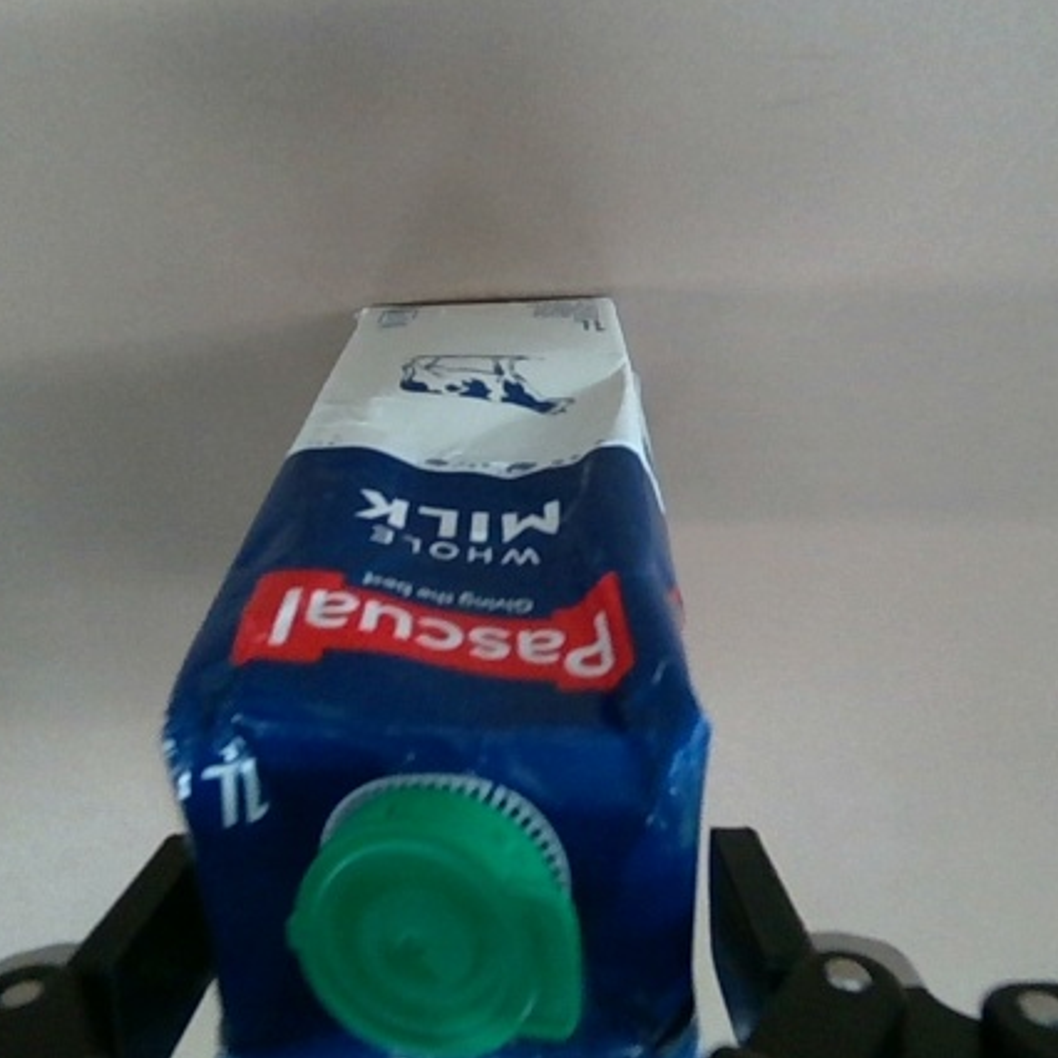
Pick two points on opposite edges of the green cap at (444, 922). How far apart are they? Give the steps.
True size: about 3.5 cm
Edge pixels: (289, 922), (574, 922)
Size in the image = 574 - 289 = 285 px
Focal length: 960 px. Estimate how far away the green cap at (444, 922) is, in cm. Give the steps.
Depth = focal length * true size / size in the image = 960 * 3.5 / 285 = 11.8 cm
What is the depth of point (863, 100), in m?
0.24
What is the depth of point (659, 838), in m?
0.12
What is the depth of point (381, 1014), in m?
0.12
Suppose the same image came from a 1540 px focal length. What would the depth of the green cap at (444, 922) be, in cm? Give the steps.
Depth = focal length * true size / size in the image = 1540 * 3.5 / 285 = 18.9 cm
